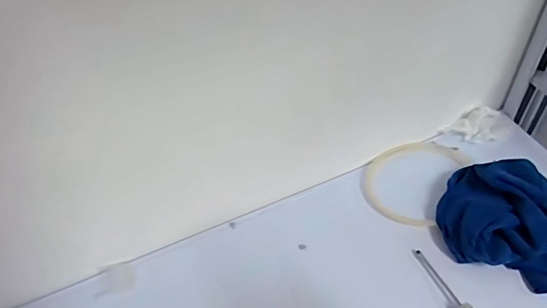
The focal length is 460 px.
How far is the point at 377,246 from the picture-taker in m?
0.699

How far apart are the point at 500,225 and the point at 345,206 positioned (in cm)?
23.9

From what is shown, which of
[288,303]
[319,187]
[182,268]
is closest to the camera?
[288,303]

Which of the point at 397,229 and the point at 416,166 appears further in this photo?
the point at 416,166

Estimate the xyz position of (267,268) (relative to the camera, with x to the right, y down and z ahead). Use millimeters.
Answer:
(-8, 172, 686)

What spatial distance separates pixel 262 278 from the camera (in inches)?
26.57

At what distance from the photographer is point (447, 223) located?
69.0cm

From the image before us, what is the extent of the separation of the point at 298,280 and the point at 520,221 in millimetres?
335

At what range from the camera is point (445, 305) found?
62.9 centimetres

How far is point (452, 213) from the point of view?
693 mm

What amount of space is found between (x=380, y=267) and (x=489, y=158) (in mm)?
313

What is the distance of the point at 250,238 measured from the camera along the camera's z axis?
2.401ft

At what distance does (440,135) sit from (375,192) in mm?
202

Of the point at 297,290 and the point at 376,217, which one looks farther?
the point at 376,217

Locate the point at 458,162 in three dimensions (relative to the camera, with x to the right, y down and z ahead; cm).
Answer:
(33.9, 1.5, 81.3)

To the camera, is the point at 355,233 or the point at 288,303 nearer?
the point at 288,303

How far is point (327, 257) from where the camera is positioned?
0.687 metres

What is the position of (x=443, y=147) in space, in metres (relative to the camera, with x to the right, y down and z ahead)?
(0.319, -0.012, 0.833)

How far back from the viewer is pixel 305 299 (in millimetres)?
644

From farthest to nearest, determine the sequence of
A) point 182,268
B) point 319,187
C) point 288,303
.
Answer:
point 319,187 → point 182,268 → point 288,303

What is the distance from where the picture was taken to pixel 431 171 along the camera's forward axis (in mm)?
789

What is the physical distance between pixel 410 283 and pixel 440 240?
8.8cm

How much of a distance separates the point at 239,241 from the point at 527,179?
0.455m
